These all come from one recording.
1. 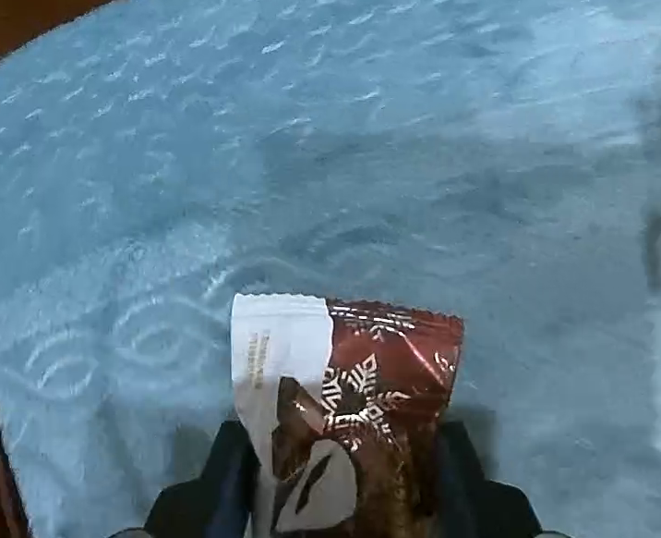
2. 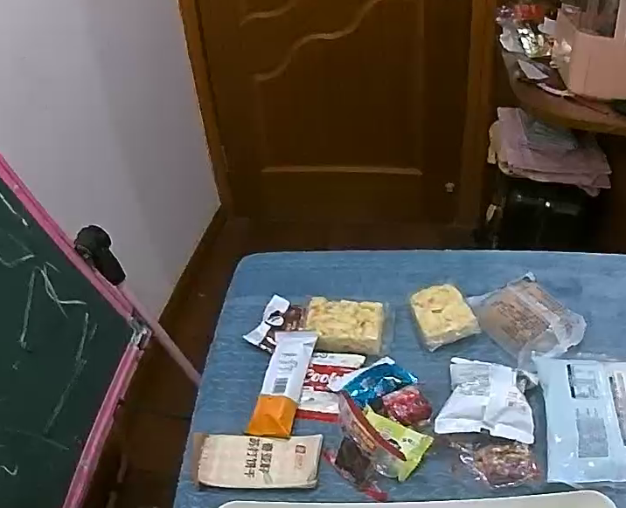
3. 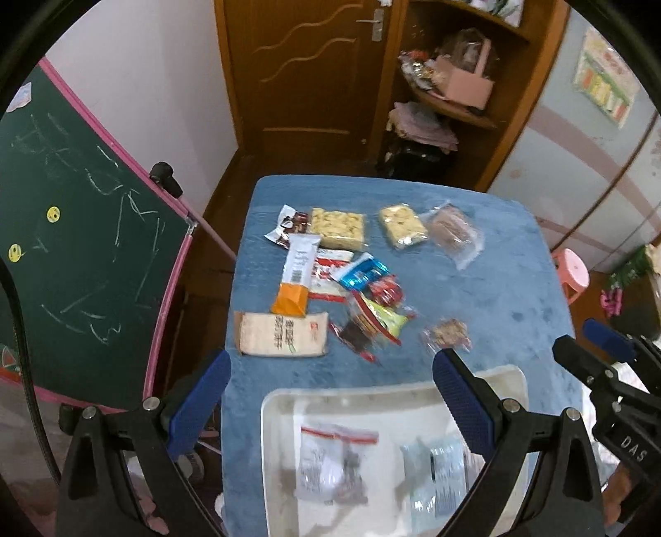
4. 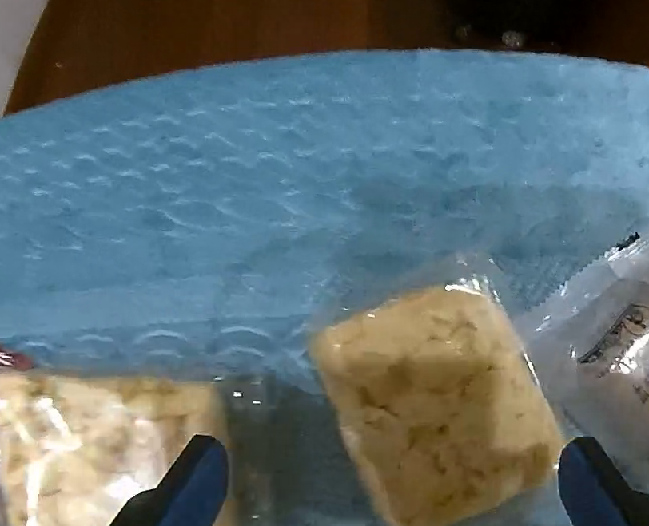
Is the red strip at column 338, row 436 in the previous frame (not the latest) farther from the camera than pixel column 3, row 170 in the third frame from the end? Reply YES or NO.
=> NO
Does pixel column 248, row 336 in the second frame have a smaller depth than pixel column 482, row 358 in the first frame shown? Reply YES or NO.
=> NO
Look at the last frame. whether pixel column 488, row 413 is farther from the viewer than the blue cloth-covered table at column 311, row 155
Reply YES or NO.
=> NO
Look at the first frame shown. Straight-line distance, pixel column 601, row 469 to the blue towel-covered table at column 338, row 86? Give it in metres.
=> 0.132
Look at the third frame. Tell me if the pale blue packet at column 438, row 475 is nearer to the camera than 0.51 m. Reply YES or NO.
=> YES
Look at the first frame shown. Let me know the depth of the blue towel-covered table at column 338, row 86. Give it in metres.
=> 0.162
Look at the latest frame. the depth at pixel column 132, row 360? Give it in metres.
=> 0.167
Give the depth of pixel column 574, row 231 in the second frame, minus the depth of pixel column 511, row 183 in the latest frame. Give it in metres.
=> 1.103
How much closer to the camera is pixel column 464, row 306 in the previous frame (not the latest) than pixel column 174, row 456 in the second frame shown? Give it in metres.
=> 0.884
